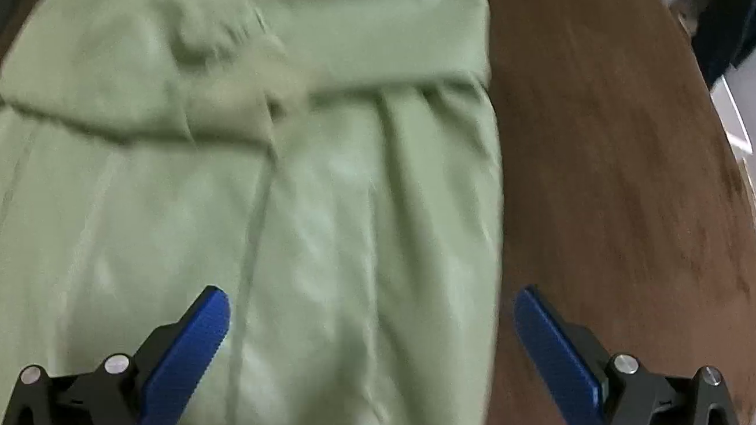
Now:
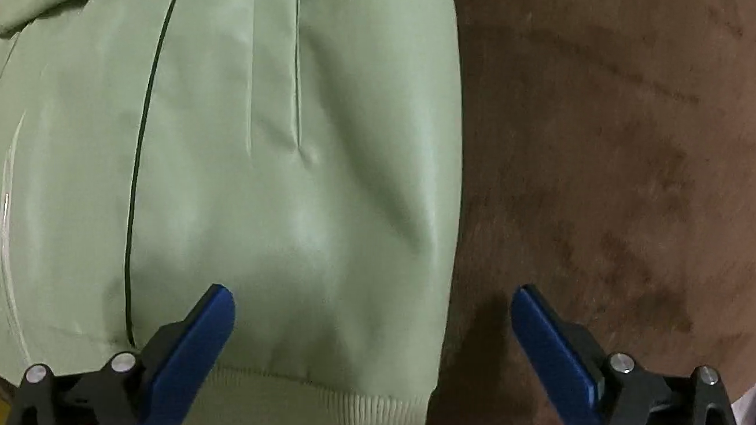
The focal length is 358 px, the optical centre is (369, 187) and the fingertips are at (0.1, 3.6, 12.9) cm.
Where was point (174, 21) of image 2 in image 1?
[260, 268]
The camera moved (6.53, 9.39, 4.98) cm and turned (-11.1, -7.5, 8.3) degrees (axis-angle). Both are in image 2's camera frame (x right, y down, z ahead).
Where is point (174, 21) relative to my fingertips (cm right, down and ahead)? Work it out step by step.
In image 1: (260, 268)
Lens distortion: too large to triangulate
Depth ≈ 14.7 cm
Right of the camera ≈ -9.8 cm
Down from the camera ≈ -8.4 cm
Offset = (right, down, depth) - fingertips = (-9.8, -8.4, 14.7) - (0.1, 3.6, 12.9) = (-9.9, -12.0, 1.8) cm
Would closing now pinch that exact spot? no
